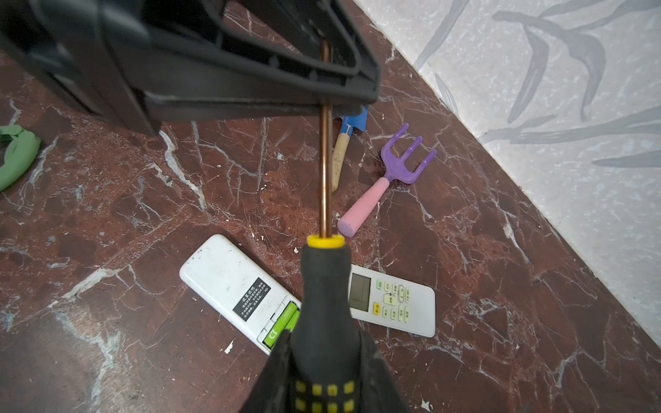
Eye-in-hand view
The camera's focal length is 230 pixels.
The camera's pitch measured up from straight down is 29°.
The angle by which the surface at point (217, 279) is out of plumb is 89°.
